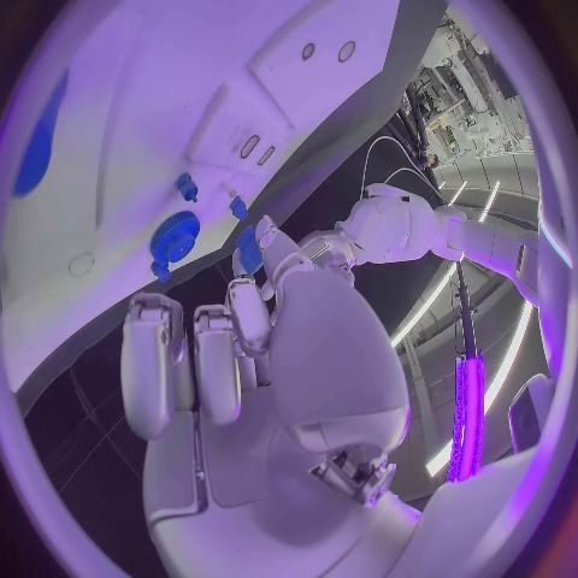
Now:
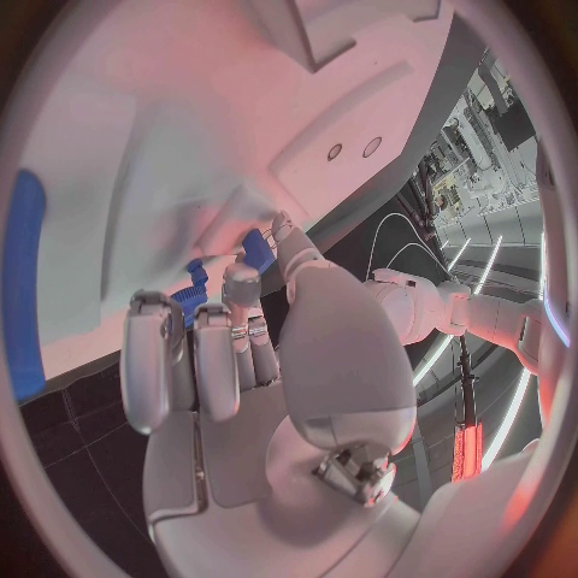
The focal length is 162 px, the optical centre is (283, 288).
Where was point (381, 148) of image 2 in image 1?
[357, 55]
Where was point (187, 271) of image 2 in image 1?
[177, 187]
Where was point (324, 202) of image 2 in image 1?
[307, 112]
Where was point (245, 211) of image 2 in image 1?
[228, 111]
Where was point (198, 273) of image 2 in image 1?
[187, 186]
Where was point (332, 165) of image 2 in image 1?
[309, 66]
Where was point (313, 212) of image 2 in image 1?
[297, 123]
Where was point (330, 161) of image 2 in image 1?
[305, 61]
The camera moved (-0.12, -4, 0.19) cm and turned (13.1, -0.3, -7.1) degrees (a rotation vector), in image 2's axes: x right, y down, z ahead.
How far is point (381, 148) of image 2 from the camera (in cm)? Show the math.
Same point in image 1: (357, 55)
Lens distortion: too large to triangulate
Depth ~ 12.4 cm
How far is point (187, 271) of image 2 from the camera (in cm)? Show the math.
Same point in image 1: (177, 187)
Lens distortion: too large to triangulate
Depth ~ 12.7 cm
